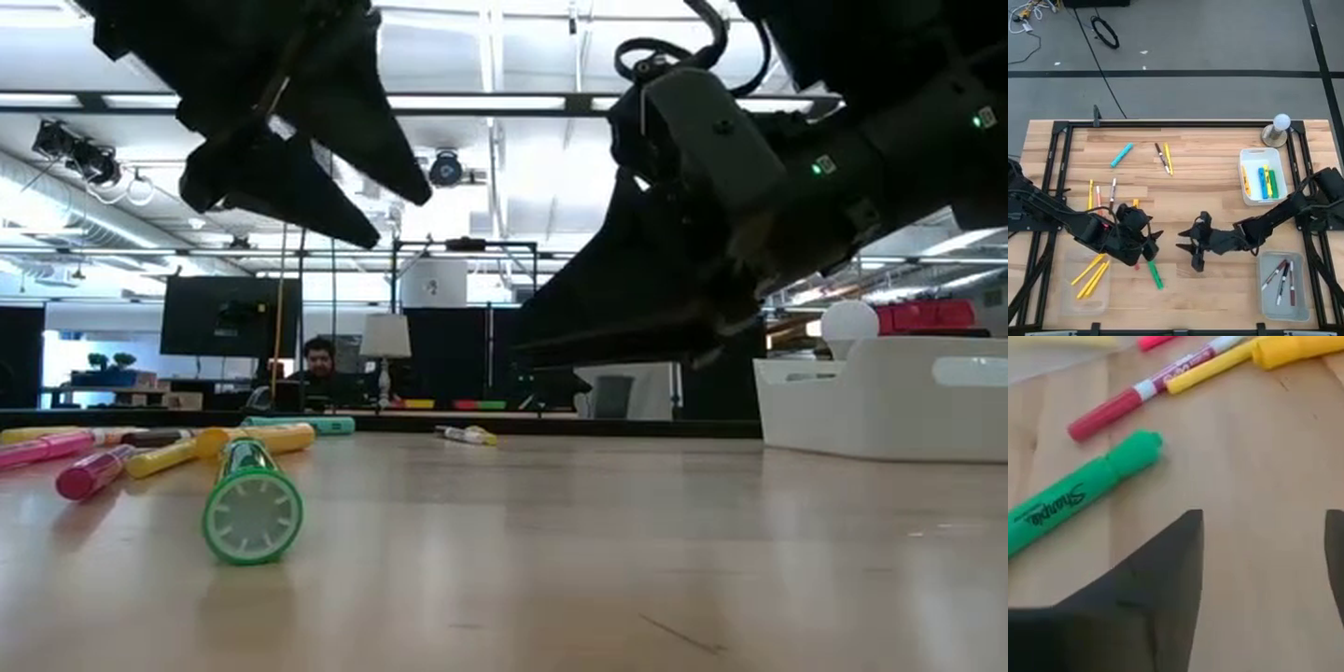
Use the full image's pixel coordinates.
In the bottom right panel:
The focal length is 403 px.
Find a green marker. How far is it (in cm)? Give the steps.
Position in the image: (1040, 512)
Edge pixels: (1031, 496), (1052, 528)
Size in pixels = sqrt((1052 - 1031)^2 + (528 - 496)^2) = 38 px
Physical size ≈ 1.8 cm
Depth = focal length * physical size / size in pixels = 403 * 1.8 / 38 = 19.1 cm
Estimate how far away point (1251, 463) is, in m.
0.202
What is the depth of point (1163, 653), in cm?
6.3
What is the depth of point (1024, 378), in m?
0.295
